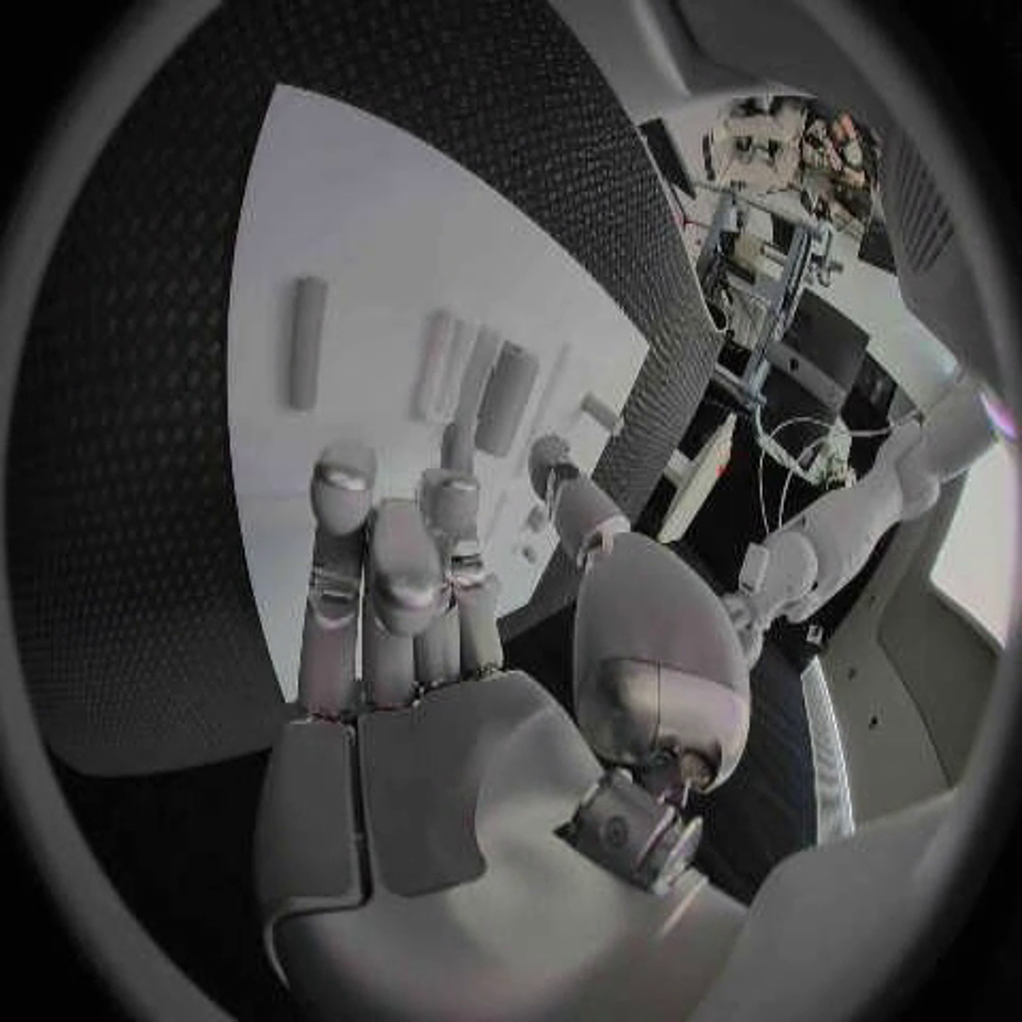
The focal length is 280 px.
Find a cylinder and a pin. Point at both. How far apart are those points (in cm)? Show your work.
Cylinder: pixel (509, 397), depth ≈ 17.8 cm
Pin: pixel (307, 343), depth ≈ 10.2 cm
Offset in the image plane ≈ 9.3 cm
Depth offset = 17.8 − 10.2 = 7.6 cm
Distance = √(offset in the image plane² + depth offset²) = √(9.3² + 7.6²) = 12.0 cm
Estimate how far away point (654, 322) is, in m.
0.297
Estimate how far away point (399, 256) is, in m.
0.119
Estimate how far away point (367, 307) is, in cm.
12.3
